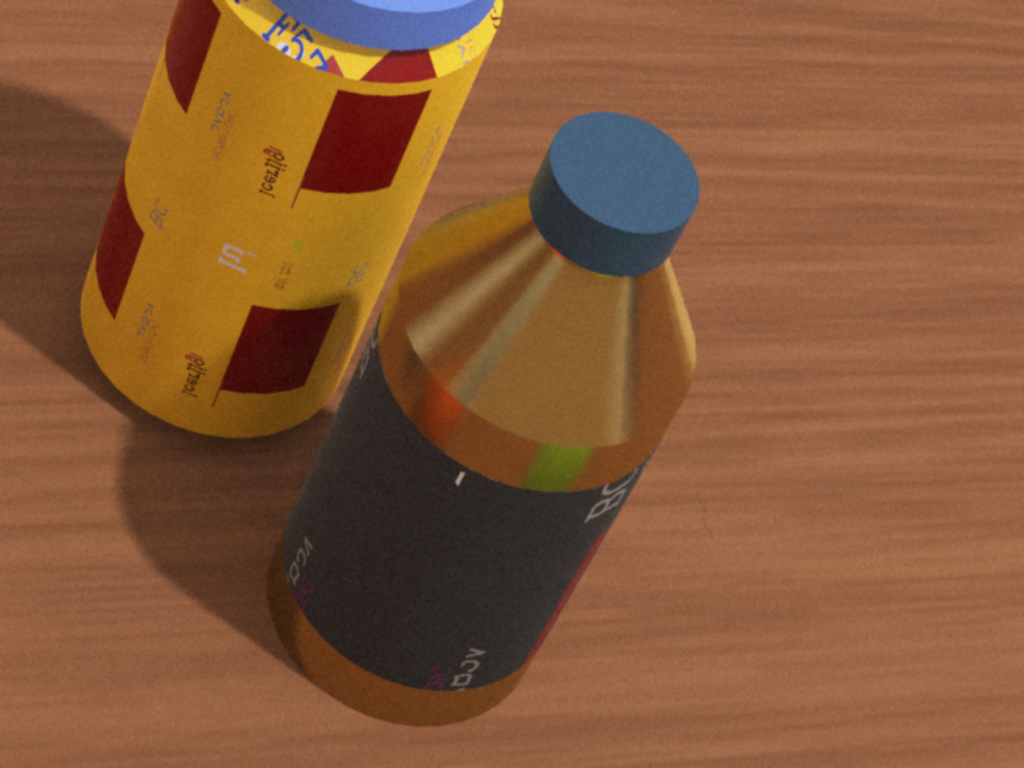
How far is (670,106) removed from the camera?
84.7 centimetres

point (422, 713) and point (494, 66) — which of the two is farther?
point (494, 66)

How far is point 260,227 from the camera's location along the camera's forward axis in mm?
672

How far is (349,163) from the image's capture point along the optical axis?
25.87 inches

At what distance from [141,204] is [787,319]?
0.194m

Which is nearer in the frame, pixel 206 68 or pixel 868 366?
pixel 206 68

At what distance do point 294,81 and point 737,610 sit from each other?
0.608 ft

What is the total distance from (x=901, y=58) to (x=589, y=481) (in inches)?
11.29

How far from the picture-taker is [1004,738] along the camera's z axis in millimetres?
753

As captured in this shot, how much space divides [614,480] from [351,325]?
3.76 inches

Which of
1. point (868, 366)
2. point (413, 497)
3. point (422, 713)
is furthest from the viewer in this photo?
point (868, 366)

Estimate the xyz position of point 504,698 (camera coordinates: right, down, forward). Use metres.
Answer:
(-0.002, 0.070, 0.715)

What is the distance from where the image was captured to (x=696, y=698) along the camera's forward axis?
2.401ft

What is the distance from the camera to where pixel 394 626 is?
67.6 cm

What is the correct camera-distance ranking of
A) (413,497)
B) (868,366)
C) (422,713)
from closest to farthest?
1. (413,497)
2. (422,713)
3. (868,366)

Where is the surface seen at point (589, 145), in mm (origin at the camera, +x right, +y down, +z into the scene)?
(15, -45, 611)

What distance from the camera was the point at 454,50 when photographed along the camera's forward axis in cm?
64.7

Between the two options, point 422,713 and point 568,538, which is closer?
point 568,538

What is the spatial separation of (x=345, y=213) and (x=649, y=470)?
13.2 centimetres

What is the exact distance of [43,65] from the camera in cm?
78.7

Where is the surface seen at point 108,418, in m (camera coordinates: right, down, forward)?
(-0.091, 0.008, 0.728)

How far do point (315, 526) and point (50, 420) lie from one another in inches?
3.07

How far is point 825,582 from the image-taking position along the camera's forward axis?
0.765m
